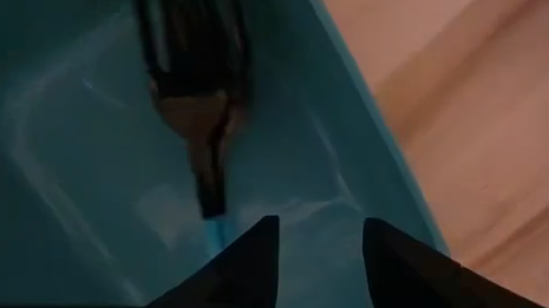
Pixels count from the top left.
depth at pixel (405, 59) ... 15.5 cm.
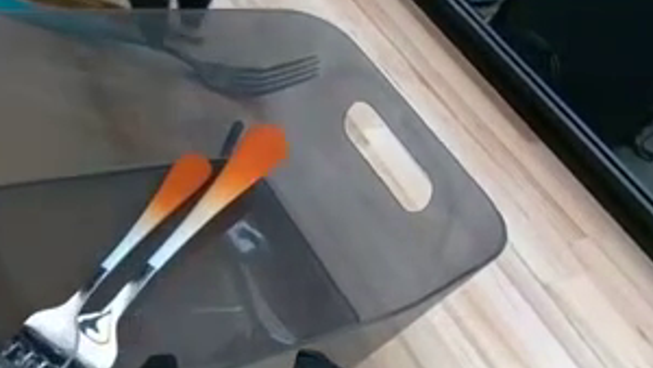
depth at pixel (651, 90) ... 246.8 cm.
